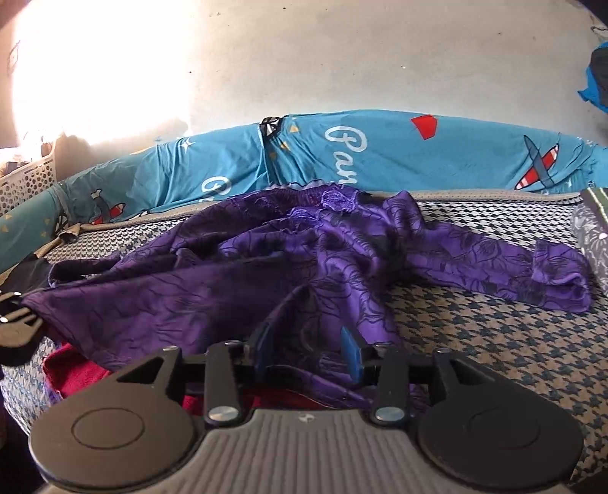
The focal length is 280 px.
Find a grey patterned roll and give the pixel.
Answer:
(593, 236)

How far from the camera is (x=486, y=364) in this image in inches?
7.78

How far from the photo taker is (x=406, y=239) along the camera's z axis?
351 millimetres

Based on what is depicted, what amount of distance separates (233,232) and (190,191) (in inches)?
10.51

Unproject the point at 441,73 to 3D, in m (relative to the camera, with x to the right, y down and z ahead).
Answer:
(0.318, -0.443, 0.495)

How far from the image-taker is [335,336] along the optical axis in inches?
9.49

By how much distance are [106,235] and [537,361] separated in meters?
0.819

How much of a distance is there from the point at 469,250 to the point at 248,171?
1.484 feet

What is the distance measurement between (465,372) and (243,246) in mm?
342

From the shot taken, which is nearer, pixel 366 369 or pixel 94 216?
pixel 366 369

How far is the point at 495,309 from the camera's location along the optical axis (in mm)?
253

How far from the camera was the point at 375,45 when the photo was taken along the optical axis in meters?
0.488

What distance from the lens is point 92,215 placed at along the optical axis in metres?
0.660

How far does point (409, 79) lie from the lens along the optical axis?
0.517 meters

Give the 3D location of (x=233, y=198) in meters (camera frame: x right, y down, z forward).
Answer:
(-0.123, -0.112, 0.467)

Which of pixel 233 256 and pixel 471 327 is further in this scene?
pixel 233 256

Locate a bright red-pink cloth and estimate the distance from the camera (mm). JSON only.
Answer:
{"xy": [72, 372], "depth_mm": 215}

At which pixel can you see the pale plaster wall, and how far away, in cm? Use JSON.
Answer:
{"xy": [342, 57], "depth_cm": 51.4}

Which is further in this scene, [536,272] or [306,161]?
[306,161]

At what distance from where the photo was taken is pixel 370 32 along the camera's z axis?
47.1 cm
